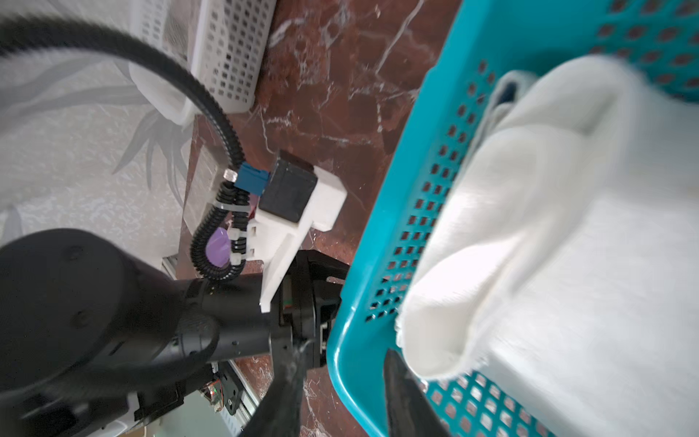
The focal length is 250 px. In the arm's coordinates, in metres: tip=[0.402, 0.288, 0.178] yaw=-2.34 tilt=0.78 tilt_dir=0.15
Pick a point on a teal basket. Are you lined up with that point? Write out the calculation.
Teal basket: pixel (423, 113)
Going straight down, the gripper lands at: (416, 299)
Error right in the picture ≈ 0.012 m
Error up in the picture ≈ 0.102 m
Picture right, in the arm's axes = (cos(yaw), sin(yaw)) = (cos(-2.34), sin(-2.34)) = (-0.696, -0.718)
Picture up, in the arm's axes = (-sin(yaw), cos(yaw)) = (0.718, -0.696)
Move = error right × picture right + error up × picture up = 0.012 × (-0.696, -0.718) + 0.102 × (0.718, -0.696) = (0.065, -0.080) m
New position = tip + move = (0.402, 0.288) + (0.065, -0.080) = (0.467, 0.208) m
Distance to move = √(0.065² + (-0.080)²) = 0.103 m
Lined up (within 0.02 m)? 0.103 ≥ 0.02, so no
